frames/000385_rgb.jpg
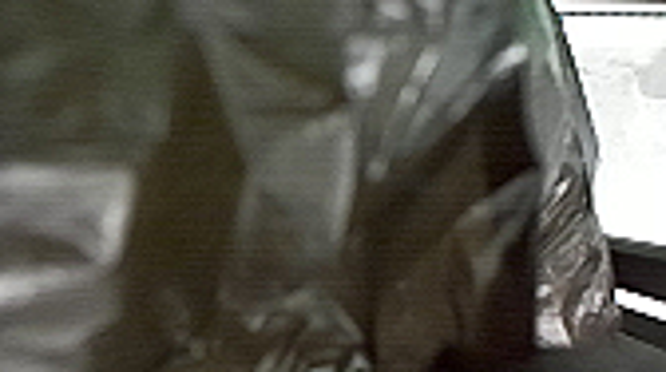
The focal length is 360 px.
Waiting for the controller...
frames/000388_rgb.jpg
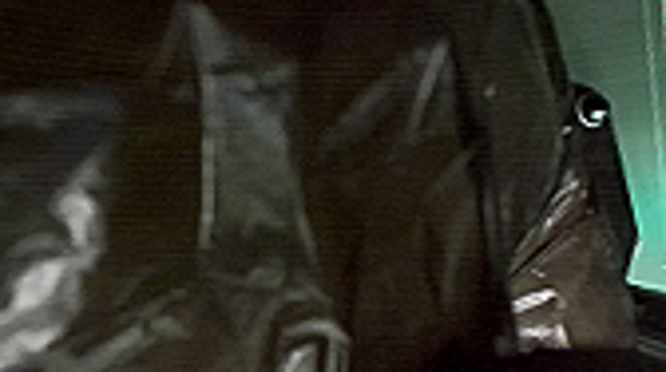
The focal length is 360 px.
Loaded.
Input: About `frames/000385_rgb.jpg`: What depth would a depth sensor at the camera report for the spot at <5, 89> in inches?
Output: 3.4
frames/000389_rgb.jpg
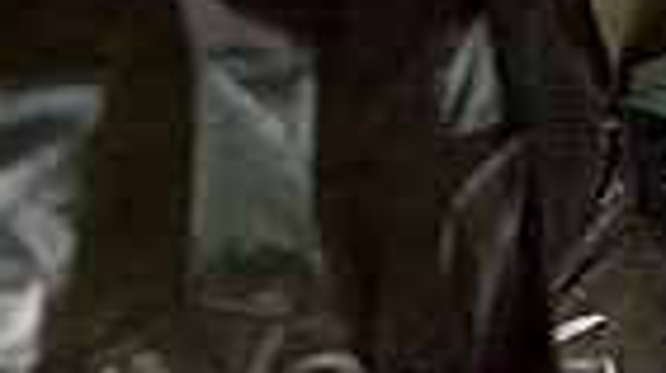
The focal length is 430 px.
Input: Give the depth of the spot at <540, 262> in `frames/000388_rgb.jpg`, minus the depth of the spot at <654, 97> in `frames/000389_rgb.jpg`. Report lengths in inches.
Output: -25.4
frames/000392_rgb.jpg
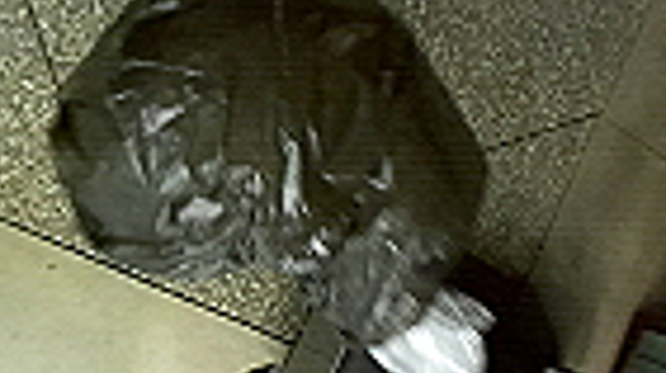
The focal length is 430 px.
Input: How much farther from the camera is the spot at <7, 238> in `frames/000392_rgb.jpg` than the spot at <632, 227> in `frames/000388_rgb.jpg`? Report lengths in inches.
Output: 6.3
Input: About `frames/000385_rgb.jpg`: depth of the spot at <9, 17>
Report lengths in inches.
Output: 3.2
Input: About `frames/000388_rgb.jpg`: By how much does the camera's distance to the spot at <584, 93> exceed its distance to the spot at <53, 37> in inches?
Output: 16.7
